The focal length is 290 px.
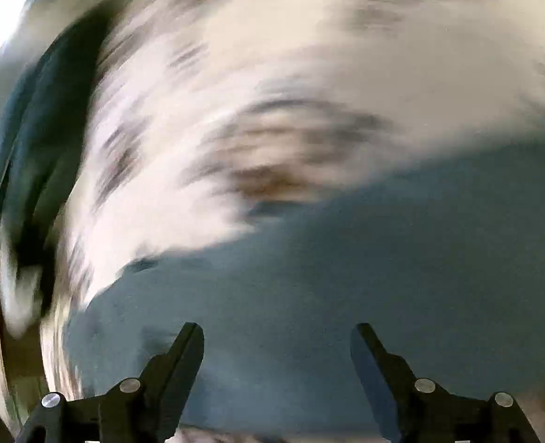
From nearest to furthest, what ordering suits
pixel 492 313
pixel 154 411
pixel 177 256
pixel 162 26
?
pixel 154 411 < pixel 492 313 < pixel 177 256 < pixel 162 26

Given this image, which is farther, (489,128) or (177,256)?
(177,256)

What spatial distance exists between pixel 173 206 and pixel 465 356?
0.739 ft

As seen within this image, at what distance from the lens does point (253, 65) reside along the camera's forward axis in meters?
0.208

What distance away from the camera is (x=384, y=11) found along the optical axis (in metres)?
0.153

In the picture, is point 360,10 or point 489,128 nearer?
point 489,128

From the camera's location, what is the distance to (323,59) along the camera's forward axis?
0.172 meters

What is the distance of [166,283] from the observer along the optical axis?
0.699 ft

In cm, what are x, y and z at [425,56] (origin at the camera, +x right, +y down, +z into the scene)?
(8.7, -10.0, 13.4)

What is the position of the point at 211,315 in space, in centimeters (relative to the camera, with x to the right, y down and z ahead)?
(-4.1, 6.1, 18.0)

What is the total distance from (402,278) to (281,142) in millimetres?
108

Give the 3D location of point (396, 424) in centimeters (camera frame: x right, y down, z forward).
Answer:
(3.3, 5.3, 5.8)

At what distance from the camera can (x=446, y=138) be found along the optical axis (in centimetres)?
12.1

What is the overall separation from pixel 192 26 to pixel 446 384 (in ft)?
1.330

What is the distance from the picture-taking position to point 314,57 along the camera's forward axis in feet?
0.580

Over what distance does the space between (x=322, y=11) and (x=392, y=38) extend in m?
0.070

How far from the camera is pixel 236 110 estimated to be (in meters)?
0.206

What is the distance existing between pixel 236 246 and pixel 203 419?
0.427 feet

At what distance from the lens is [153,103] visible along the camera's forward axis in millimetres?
293

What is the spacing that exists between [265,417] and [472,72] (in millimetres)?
235

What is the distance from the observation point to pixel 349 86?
0.158 m

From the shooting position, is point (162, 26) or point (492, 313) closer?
point (492, 313)

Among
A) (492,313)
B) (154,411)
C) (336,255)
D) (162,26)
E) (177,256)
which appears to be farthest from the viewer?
(162,26)
